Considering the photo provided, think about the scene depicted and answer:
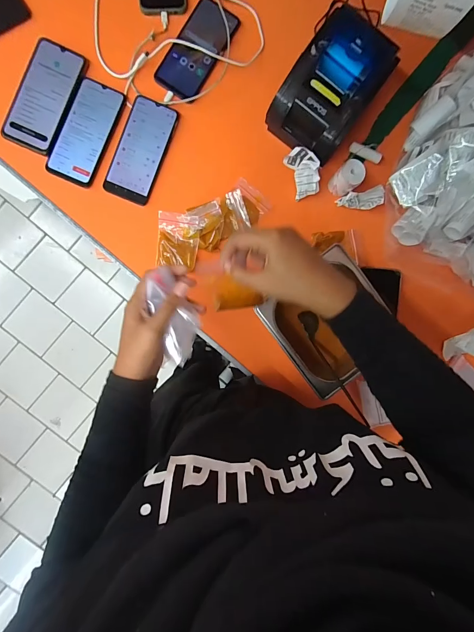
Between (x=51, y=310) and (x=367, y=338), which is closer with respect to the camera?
(x=367, y=338)

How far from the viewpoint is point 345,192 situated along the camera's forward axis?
546mm

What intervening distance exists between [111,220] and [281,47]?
573 millimetres

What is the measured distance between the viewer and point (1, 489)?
1.34m

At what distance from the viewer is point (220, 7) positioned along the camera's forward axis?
20.85 inches

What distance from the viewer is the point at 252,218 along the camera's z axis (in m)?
0.55

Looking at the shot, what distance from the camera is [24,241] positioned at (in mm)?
1277

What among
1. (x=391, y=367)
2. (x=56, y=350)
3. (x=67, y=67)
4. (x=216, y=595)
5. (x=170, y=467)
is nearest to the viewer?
(x=216, y=595)

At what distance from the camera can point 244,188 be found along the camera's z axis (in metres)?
0.54

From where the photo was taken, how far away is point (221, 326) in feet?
1.79

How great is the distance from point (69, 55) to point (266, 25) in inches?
13.27

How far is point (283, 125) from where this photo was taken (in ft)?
1.71

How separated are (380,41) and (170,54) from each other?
0.33 meters

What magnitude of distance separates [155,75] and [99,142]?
0.15m

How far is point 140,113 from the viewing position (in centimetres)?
52.0

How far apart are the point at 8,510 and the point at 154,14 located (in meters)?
1.79

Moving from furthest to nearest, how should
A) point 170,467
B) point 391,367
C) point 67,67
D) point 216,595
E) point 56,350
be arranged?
point 56,350, point 67,67, point 391,367, point 170,467, point 216,595

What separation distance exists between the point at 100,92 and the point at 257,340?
0.48m

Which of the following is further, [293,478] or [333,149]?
[333,149]

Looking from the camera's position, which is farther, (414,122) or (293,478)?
(414,122)

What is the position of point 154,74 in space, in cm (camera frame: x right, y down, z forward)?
(-13.7, -40.2, 52.6)

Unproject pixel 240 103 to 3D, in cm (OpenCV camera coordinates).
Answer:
(0.5, -36.0, 53.7)

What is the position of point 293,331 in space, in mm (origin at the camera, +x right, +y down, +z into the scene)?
(94, 25, 521)
